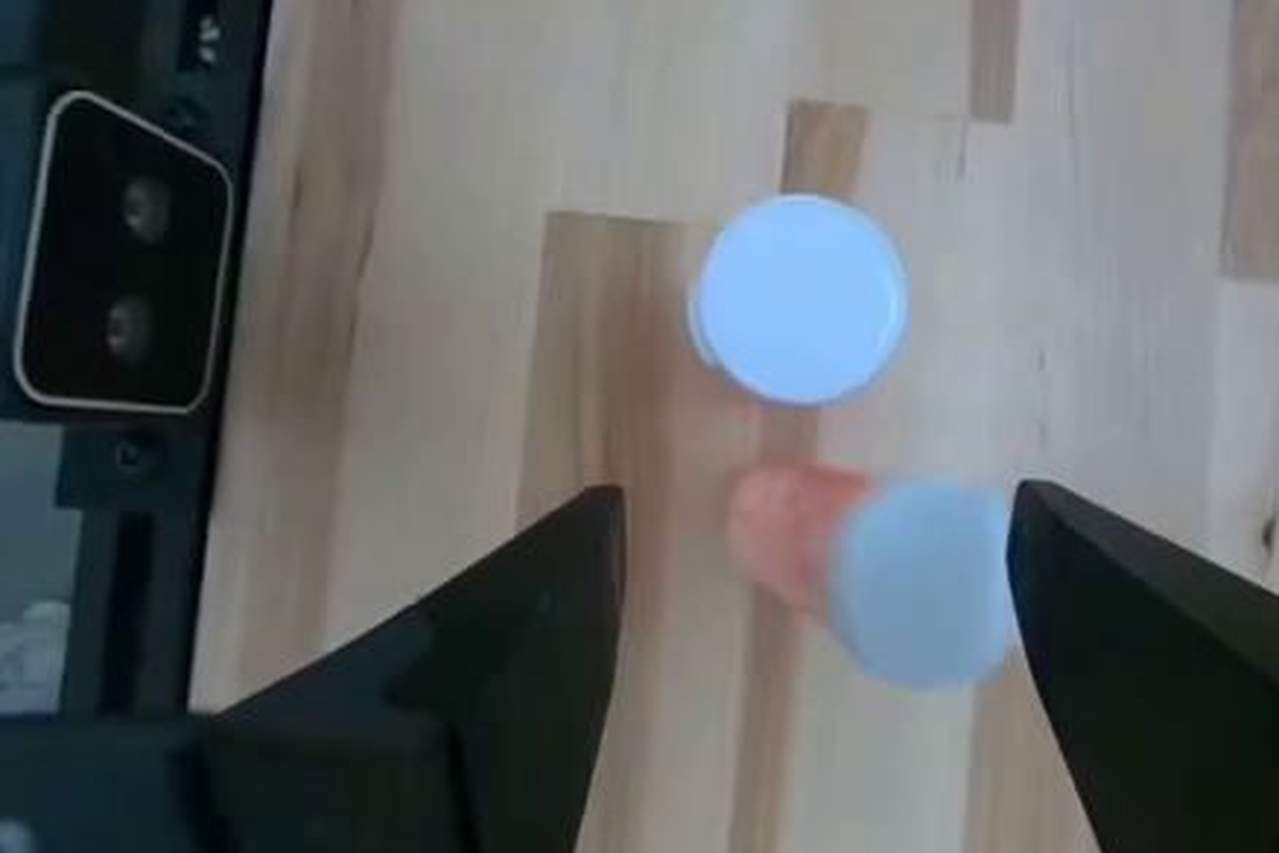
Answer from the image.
the white cap at (798, 290) width estimate = 2.6 centimeters
distance from camera to the white cap at (798, 290) = 11.7 centimeters
